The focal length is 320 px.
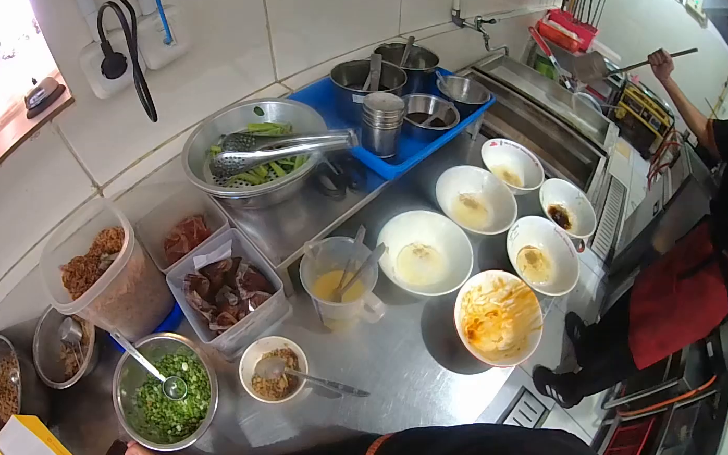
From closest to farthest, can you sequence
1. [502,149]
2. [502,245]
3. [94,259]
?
[94,259]
[502,245]
[502,149]

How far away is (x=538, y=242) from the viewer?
555mm

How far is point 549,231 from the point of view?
55.1 centimetres

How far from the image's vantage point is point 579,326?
1325 millimetres

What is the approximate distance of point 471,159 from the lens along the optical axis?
82.9 centimetres

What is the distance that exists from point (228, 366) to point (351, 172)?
364 mm

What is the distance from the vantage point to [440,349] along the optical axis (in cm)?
46.7

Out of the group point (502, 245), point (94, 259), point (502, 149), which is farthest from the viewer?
point (502, 149)

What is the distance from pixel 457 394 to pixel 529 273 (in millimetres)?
254

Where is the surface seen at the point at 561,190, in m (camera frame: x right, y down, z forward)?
(0.455, -0.086, 0.631)

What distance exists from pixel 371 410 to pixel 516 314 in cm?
27.5

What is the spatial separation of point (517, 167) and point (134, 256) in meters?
0.77

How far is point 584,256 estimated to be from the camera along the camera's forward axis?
1601mm

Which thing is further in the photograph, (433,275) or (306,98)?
(306,98)

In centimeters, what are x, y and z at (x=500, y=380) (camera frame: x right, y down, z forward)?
(22.4, 23.4, 43.5)

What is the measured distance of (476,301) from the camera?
493 millimetres

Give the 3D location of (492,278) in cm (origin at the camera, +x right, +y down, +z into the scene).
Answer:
(20.9, 7.8, 48.4)

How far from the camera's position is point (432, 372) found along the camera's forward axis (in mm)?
438

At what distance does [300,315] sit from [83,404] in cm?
46.0

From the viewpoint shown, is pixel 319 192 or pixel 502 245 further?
pixel 502 245

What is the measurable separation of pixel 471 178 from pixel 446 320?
0.28 metres

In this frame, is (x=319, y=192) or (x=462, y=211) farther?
(x=462, y=211)

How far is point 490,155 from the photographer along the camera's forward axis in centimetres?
68.7
